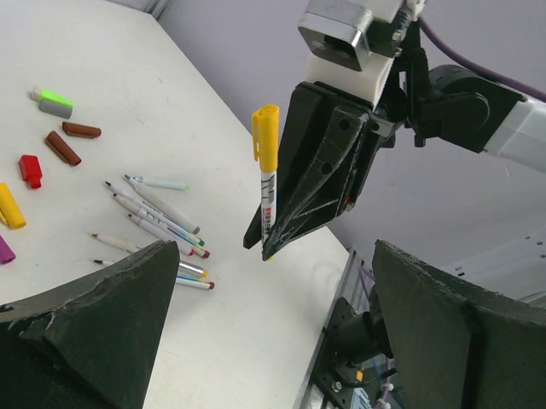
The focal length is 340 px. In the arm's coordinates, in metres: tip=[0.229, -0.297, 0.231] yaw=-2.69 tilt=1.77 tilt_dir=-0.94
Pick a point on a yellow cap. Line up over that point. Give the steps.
Yellow cap: pixel (266, 118)
Going straight down, the gripper lands at: (79, 406)
Gap right in the picture ≈ -0.029 m (measured in the arm's xy plane; from this camera angle, the point appears right of the landing spot)
Gap up in the picture ≈ 0.060 m
Picture right, in the arm's axes = (cos(yaw), sin(yaw)) = (cos(-2.69), sin(-2.69)) = (-0.900, -0.436)
Picture up, in the arm's axes = (-sin(yaw), cos(yaw)) = (0.436, -0.900)
Move = gap right × picture right + gap up × picture up = -0.029 × (-0.900, -0.436) + 0.060 × (0.436, -0.900) = (0.052, -0.041) m
Target = tip + move = (0.229, -0.297) + (0.052, -0.041) = (0.281, -0.338) m
Length of the move = √(0.052² + (-0.041)²) = 0.066 m
Lined up already (within 0.02 m)? 0.066 ≥ 0.02, so no
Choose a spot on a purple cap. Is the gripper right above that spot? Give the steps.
Purple cap: pixel (6, 255)
Going straight down, the gripper lands at: (79, 406)
Gap right in the picture ≈ -0.103 m
Gap up in the picture ≈ 0.074 m
Picture right, in the arm's axes = (cos(yaw), sin(yaw)) = (cos(-2.69), sin(-2.69)) = (-0.900, -0.436)
Picture up, in the arm's axes = (-sin(yaw), cos(yaw)) = (0.436, -0.900)
Move = gap right × picture right + gap up × picture up = -0.103 × (-0.900, -0.436) + 0.074 × (0.436, -0.900) = (0.125, -0.022) m
Target = tip + move = (0.229, -0.297) + (0.125, -0.022) = (0.354, -0.319) m
Length of the move = √(0.125² + (-0.022)²) = 0.127 m
Lined up (within 0.02 m)? 0.127 ≥ 0.02, so no
